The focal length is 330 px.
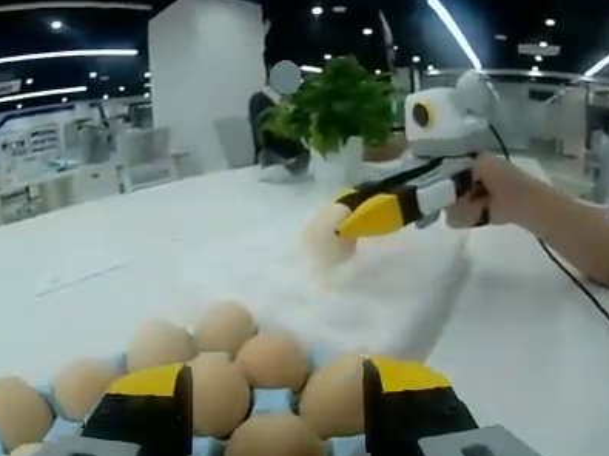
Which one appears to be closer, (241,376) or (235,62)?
(241,376)

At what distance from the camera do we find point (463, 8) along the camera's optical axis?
350.6 centimetres

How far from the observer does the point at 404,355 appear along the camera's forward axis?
0.21m

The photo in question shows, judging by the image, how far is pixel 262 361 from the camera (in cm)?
15.9

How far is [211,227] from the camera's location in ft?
1.82

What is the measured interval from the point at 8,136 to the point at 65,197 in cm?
295.3

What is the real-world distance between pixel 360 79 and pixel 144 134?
8.109 feet

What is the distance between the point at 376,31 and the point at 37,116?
553.8 cm

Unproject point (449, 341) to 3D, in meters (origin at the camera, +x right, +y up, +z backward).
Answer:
(0.117, -0.091, -0.233)

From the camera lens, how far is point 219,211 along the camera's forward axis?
0.65 meters

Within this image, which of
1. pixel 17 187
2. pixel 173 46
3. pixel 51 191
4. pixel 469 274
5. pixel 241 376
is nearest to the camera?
pixel 241 376

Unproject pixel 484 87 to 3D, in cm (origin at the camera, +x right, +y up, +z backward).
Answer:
(16.9, 12.5, -24.6)

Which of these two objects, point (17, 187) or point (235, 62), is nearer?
point (17, 187)

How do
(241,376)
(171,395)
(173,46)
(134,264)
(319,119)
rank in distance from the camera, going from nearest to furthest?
(171,395), (241,376), (134,264), (319,119), (173,46)

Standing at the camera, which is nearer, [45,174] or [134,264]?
[134,264]

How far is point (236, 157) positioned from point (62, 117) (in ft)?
14.28

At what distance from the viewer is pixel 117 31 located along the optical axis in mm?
3418

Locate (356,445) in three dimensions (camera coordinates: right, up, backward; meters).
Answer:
(0.025, -0.095, -0.119)

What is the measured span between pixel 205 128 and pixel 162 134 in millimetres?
543

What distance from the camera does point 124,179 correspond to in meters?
2.48

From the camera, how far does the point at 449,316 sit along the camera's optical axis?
0.26m

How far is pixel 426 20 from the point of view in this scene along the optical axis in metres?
4.03

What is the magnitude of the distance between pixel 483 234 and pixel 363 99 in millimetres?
463
